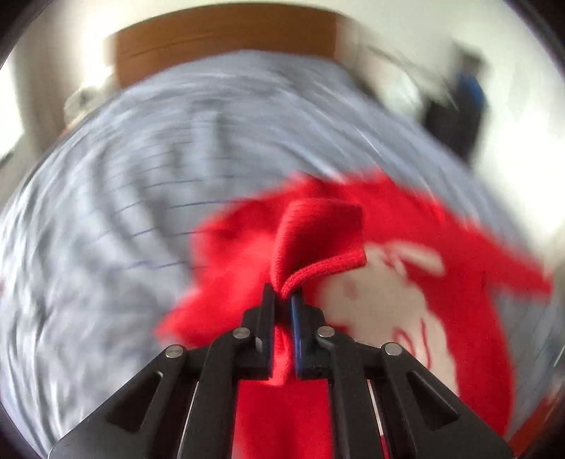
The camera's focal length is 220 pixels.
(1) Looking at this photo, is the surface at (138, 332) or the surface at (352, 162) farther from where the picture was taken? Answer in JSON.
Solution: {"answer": "surface at (352, 162)"}
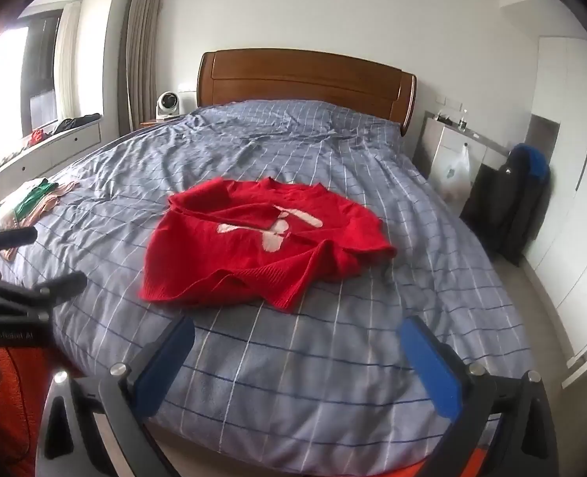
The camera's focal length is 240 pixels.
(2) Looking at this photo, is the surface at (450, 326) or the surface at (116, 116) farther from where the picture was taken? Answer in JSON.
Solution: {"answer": "surface at (116, 116)"}
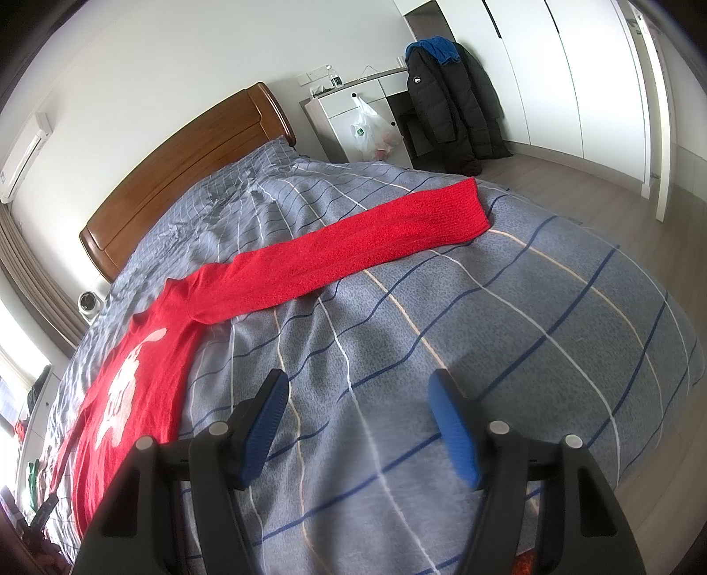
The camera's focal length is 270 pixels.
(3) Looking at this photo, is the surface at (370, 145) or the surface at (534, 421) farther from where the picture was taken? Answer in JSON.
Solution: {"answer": "surface at (370, 145)"}
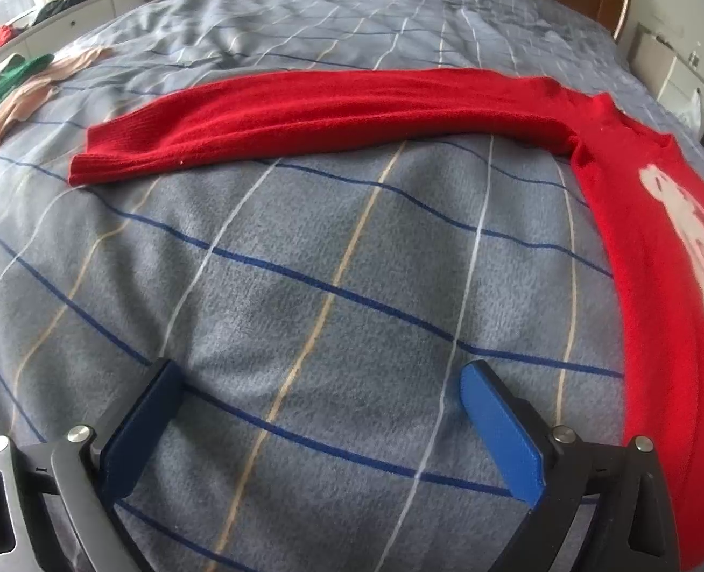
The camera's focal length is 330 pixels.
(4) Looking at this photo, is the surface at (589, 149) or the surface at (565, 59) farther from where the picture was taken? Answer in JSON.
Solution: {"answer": "surface at (565, 59)"}
